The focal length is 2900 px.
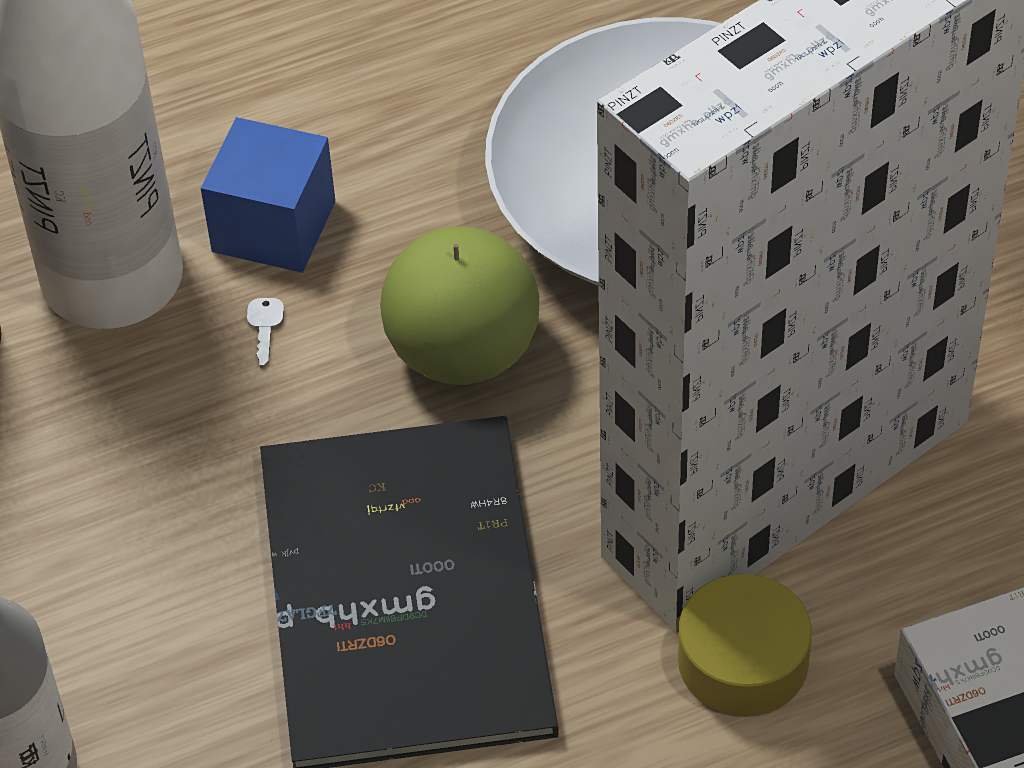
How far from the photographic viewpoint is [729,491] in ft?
4.369

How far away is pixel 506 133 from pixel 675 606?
0.995 feet

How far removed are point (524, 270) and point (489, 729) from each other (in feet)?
0.793

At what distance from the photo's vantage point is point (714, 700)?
135.9cm

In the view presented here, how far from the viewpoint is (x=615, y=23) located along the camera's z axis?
157.7 cm

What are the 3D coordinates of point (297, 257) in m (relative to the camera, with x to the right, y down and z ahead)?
(-0.113, -0.066, 1.525)

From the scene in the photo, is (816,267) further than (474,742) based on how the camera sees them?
No

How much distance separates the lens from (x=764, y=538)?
139.0cm

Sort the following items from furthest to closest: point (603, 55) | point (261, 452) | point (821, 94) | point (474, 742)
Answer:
point (603, 55) → point (261, 452) → point (474, 742) → point (821, 94)

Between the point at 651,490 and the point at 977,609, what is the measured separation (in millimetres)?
164

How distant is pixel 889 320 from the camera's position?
132.7 centimetres

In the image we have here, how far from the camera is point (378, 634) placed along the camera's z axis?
138.4 centimetres

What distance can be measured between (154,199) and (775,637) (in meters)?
0.386

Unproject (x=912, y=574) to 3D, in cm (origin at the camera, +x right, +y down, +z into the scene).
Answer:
(19.4, 9.2, 140.8)

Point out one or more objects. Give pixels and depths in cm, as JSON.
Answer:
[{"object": "book", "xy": [405, 594], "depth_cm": 139.7}, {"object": "box", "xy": [792, 271], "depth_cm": 123.5}]

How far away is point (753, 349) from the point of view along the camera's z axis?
125.7 cm

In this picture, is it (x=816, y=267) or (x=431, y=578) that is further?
(x=431, y=578)

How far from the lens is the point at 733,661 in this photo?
1349mm
